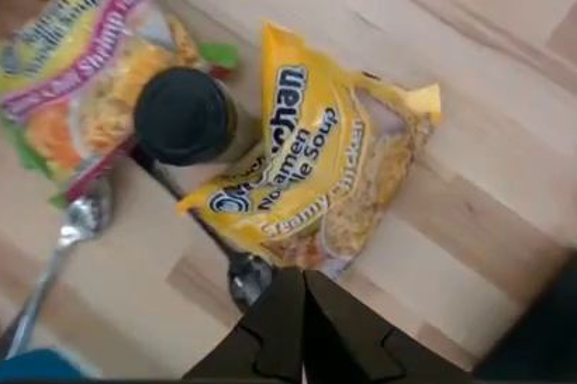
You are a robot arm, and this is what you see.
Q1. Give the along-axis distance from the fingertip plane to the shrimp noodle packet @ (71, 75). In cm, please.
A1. 18.6 cm

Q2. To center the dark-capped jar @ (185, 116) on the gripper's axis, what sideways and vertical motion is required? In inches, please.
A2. 1.7 in to the left, then 0.9 in up

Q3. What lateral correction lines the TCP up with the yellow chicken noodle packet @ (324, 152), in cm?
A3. 2.2 cm to the right

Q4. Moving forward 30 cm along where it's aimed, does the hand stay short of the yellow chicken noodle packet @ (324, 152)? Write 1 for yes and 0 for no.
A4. 0

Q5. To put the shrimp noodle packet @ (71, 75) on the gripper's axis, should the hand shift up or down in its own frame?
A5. up

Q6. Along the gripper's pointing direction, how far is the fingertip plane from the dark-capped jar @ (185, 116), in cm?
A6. 10.7 cm

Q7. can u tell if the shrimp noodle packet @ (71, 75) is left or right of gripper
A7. left

